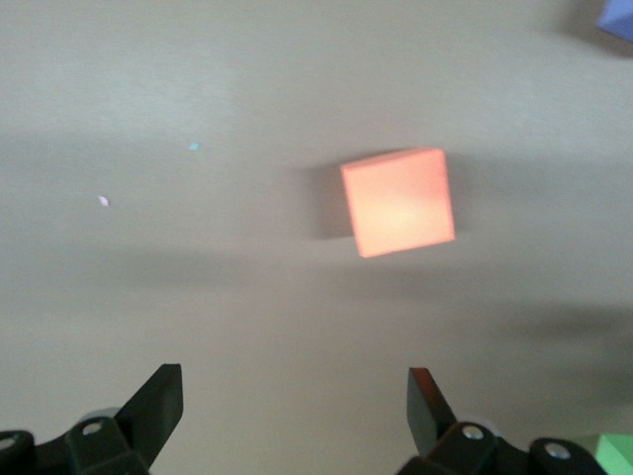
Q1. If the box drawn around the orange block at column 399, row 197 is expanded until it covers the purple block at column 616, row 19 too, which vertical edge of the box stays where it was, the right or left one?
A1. Left

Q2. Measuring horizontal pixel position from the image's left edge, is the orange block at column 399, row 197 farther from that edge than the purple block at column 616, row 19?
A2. No

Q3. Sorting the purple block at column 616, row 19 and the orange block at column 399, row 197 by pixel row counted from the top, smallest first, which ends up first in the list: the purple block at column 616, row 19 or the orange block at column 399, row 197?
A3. The purple block

